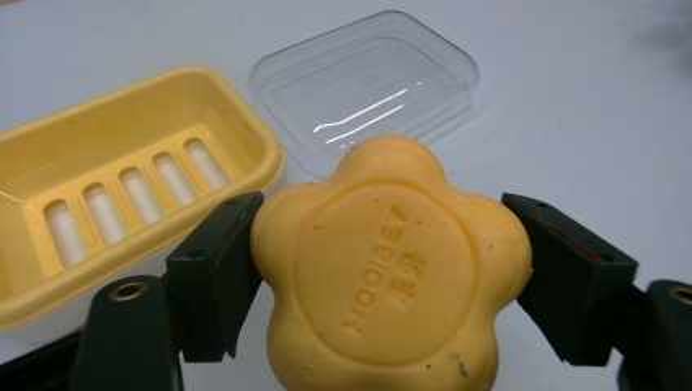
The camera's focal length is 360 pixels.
<question>Need depth of point 539,162 from the camera. Round it.</question>
<answer>about 21 cm</answer>
<question>Is the flower-shaped soap at 389,269 more distant from the camera than 9 cm? True or false?</question>
<answer>false</answer>
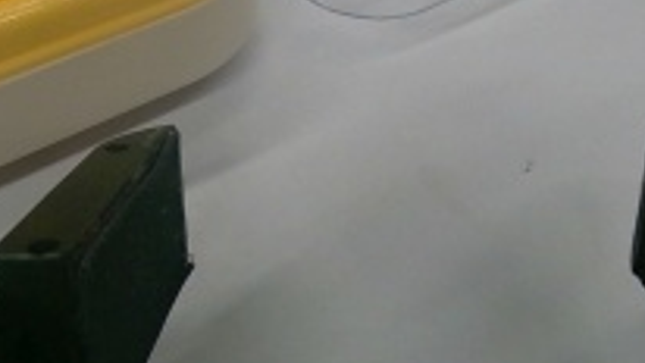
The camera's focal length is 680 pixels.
<question>Need depth of point 236,10 from the camera. Round it.</question>
<answer>about 12 cm</answer>
<question>Is point 230,35 more distant from the camera than 20 cm? True or false?</question>
<answer>false</answer>
